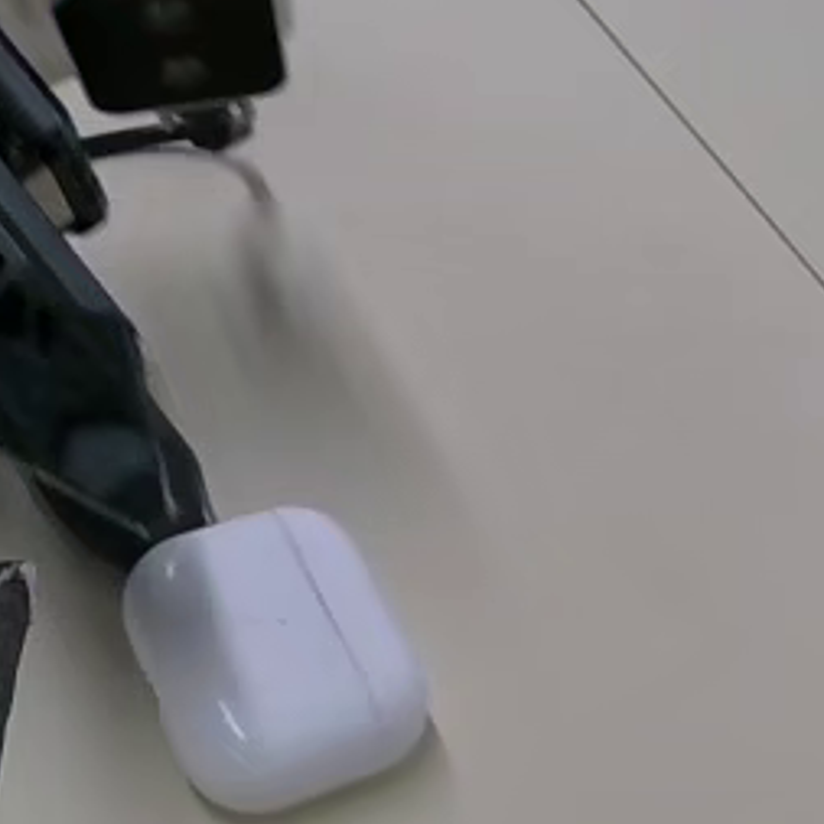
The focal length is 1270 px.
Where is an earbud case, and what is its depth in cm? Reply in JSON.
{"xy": [278, 656], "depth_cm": 22.8}
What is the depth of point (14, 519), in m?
0.253
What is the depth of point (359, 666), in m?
0.229
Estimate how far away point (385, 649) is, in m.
0.230
